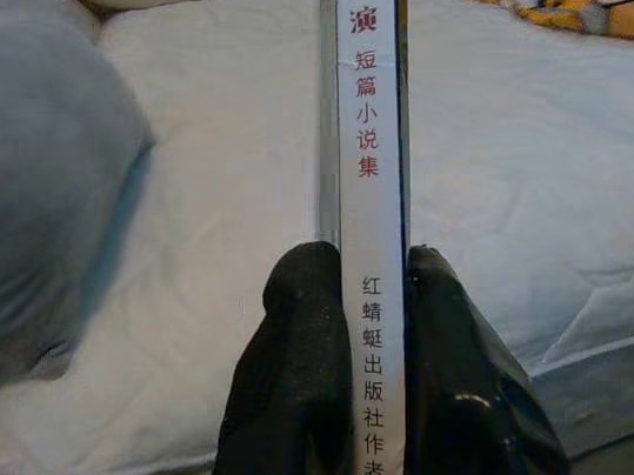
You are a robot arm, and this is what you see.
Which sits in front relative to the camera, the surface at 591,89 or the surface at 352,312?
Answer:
The surface at 352,312 is closest.
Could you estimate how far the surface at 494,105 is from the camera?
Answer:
60.4 cm.
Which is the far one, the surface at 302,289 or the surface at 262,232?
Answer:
Farther: the surface at 262,232
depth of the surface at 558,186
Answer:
I'd estimate 47.5 cm.
